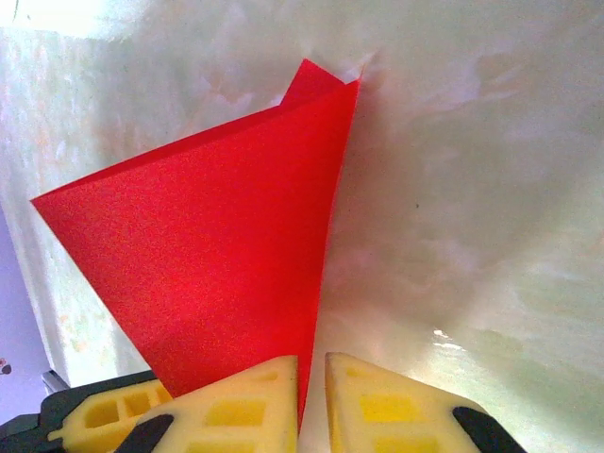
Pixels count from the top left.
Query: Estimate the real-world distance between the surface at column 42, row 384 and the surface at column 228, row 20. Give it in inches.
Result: Just about 26.5in.
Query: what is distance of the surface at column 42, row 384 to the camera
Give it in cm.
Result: The surface at column 42, row 384 sits about 57.4cm away.
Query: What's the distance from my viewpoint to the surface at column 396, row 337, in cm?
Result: Depth: 10.9cm.
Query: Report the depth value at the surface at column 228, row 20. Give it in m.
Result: 0.125m from the camera.
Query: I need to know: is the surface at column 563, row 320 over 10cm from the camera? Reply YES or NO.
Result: NO.
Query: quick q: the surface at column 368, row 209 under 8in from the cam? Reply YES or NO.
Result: YES.
